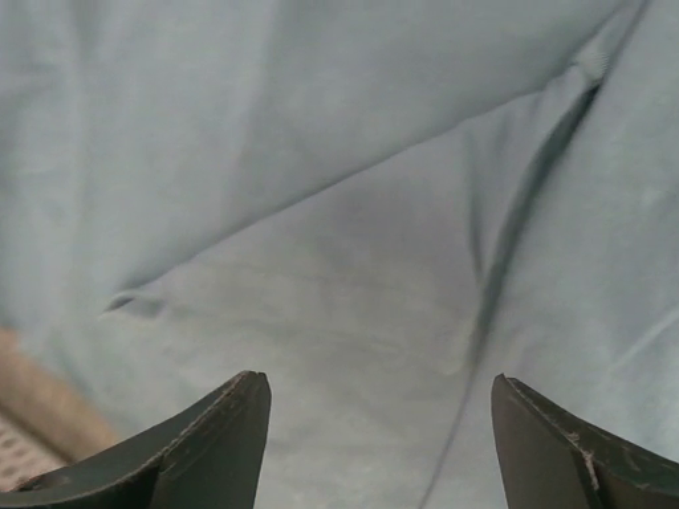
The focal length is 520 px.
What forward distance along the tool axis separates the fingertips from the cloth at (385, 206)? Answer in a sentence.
The forward offset of the cloth at (385, 206) from the gripper's fingertips along the tool axis is 0.077 metres.
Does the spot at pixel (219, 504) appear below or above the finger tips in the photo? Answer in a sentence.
The spot at pixel (219, 504) appears below the finger tips in the photo.
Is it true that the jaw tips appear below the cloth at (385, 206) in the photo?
Yes.
